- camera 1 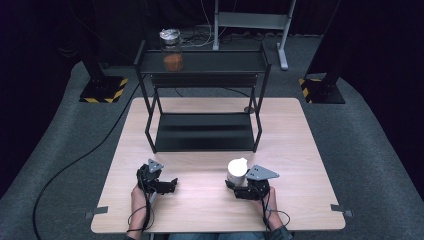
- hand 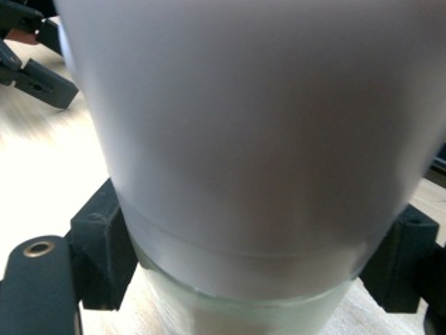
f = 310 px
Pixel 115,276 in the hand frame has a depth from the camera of 0.07 metres.
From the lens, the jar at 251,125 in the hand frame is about 0.04 metres away.
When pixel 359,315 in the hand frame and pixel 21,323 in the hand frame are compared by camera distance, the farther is pixel 359,315 in the hand frame.
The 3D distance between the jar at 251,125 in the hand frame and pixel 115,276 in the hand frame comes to 0.06 metres.
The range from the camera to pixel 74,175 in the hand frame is 0.19 metres.
